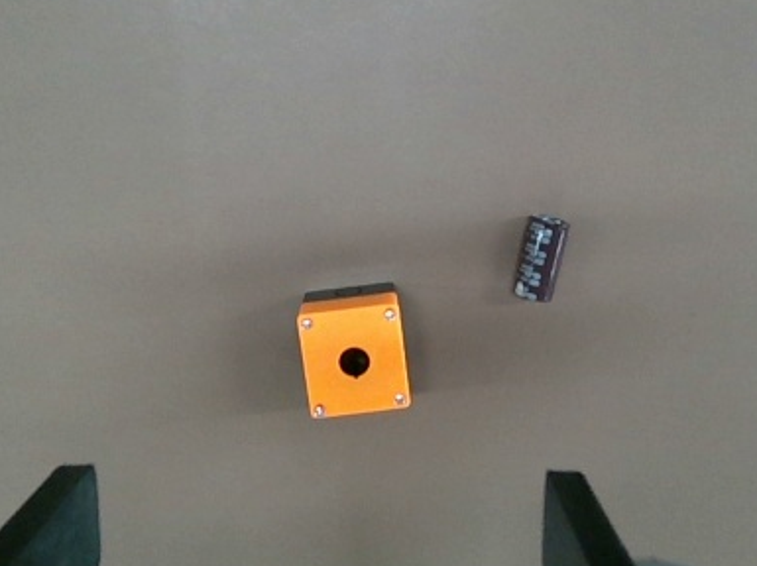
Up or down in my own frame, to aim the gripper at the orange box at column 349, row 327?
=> Down.
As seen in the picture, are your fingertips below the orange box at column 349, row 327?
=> Yes.
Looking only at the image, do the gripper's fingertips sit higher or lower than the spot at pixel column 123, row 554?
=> Higher.
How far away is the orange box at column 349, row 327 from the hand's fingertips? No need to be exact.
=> Roughly 37 cm.
